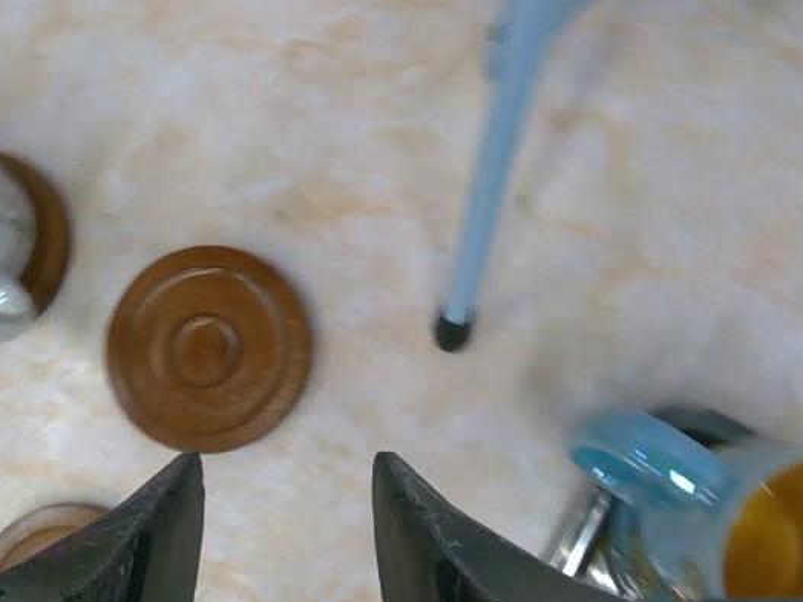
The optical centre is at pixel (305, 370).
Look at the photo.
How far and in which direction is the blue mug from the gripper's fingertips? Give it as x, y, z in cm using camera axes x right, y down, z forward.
21.4, 4.7, 15.0
